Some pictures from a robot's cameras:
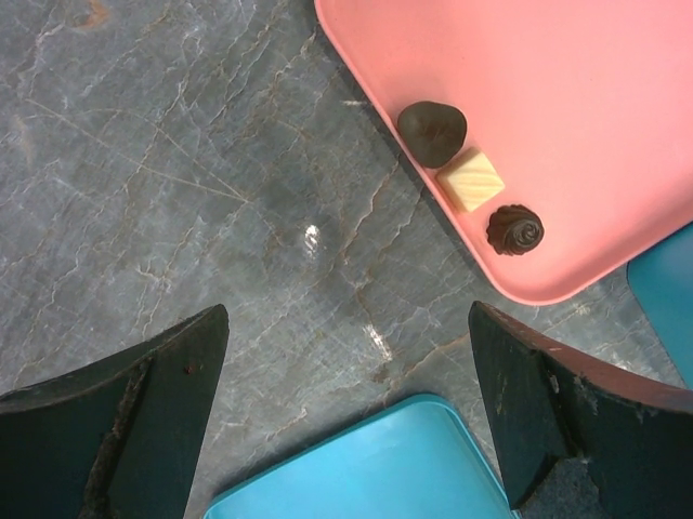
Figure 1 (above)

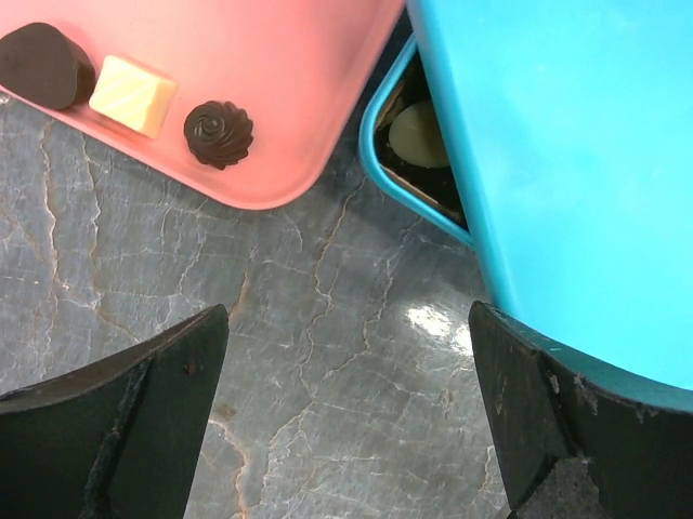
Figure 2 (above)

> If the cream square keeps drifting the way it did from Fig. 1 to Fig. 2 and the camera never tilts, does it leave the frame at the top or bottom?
Top.
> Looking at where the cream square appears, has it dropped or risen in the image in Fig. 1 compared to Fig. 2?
Dropped.
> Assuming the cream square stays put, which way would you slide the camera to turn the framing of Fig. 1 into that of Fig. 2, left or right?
Right.
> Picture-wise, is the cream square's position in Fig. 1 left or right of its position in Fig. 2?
Right.
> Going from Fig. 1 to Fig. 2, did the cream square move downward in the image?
No.
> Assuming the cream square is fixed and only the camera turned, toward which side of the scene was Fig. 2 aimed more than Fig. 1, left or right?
Right.
